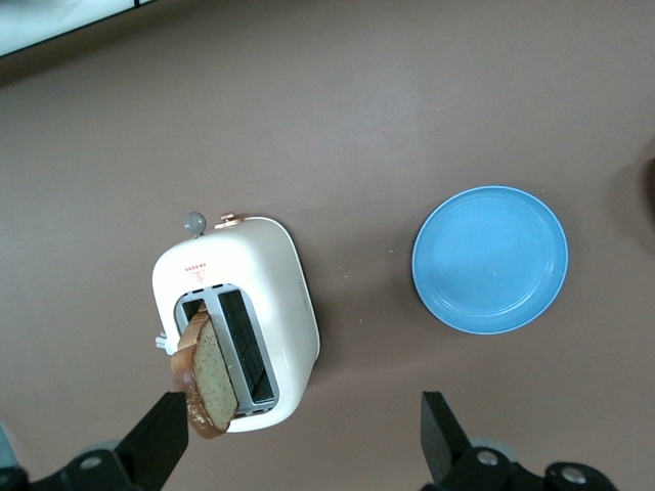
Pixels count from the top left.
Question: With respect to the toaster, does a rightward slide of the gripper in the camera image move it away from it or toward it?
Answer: away from it

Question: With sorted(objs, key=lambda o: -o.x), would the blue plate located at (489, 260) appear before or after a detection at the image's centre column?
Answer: before

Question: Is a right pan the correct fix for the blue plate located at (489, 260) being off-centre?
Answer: yes

